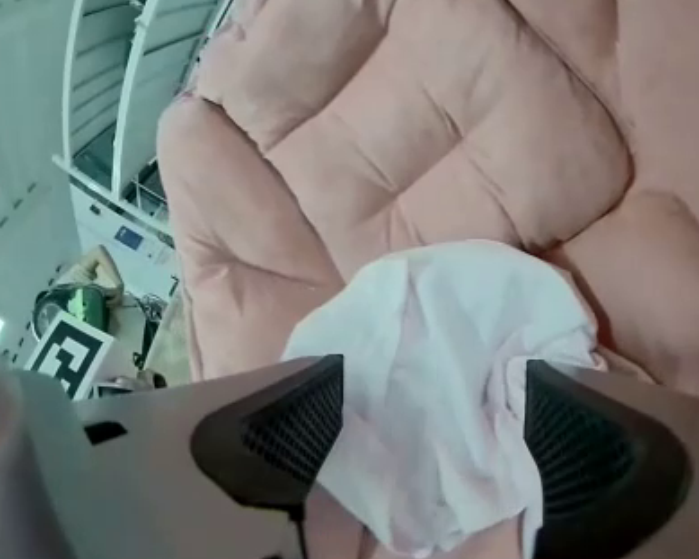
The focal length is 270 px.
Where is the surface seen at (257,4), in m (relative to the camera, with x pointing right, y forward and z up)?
(-0.134, 0.228, 0.304)

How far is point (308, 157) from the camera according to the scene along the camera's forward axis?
320 mm

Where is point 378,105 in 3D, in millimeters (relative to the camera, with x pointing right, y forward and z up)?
(21, 246, 179)

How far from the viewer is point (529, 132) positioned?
0.523ft

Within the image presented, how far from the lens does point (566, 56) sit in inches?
4.31

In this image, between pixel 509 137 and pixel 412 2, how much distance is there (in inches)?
6.20

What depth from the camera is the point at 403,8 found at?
6.82 inches

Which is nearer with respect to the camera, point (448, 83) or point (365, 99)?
point (448, 83)

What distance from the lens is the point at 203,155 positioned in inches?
13.77

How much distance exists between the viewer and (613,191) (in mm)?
136

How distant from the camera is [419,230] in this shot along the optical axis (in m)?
0.284

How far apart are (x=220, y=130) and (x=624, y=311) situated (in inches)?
20.09

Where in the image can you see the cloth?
(439, 385)

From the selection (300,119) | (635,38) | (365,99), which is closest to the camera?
(635,38)

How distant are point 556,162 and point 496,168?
53 mm

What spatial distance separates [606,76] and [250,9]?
38.4cm

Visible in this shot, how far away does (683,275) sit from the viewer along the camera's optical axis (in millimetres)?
91

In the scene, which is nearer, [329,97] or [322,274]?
[329,97]
